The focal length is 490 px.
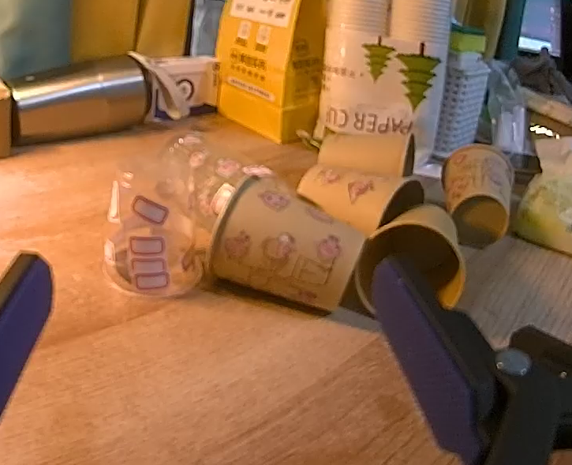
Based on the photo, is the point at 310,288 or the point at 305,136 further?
the point at 305,136

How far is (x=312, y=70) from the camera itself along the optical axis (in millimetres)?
555

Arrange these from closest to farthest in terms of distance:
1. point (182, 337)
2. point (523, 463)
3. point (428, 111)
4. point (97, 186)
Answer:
point (523, 463) < point (182, 337) < point (97, 186) < point (428, 111)

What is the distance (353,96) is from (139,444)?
1.420ft

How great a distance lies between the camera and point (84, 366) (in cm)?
22.6

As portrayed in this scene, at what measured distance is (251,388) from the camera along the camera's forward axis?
0.788ft

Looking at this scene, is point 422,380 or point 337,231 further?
point 337,231

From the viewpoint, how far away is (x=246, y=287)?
1.041 ft

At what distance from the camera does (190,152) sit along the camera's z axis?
14.18 inches

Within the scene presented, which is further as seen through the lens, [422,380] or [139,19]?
[139,19]

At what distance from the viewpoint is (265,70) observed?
55.4 centimetres

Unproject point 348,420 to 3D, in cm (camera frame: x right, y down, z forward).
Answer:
(3.3, 9.5, 23.0)

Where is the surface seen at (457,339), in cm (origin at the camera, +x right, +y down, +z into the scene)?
(3.4, 2.2, 9.1)

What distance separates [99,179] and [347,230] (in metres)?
0.25

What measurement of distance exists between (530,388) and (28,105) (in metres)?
0.48

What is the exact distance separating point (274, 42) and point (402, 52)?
151 mm

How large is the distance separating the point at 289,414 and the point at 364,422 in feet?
0.12

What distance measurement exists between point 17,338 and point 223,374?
0.536 feet

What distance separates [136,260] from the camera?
0.28 metres

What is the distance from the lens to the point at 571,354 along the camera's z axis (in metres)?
0.18

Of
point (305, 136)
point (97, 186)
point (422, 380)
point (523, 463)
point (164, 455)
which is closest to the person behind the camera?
point (523, 463)

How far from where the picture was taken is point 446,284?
0.30 m

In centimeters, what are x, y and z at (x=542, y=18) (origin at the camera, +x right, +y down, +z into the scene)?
(100.6, -73.6, 152.0)
